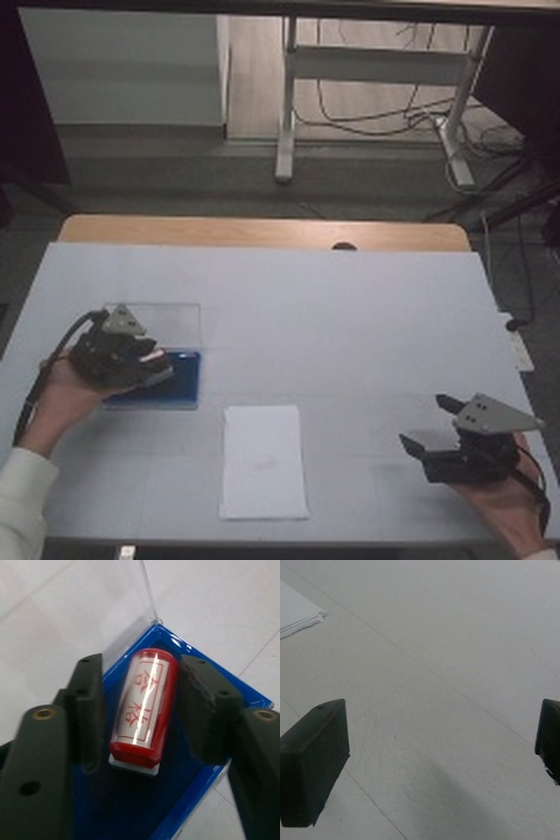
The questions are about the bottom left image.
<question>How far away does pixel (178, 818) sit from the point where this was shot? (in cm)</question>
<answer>12.3 cm</answer>
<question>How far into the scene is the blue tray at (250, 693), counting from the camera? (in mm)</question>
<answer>145 mm</answer>
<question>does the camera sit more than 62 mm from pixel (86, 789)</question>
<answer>Yes</answer>
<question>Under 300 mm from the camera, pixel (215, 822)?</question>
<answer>Yes</answer>
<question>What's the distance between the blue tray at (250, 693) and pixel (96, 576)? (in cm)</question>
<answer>14.0 cm</answer>
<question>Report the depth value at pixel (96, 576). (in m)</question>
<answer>0.193 m</answer>
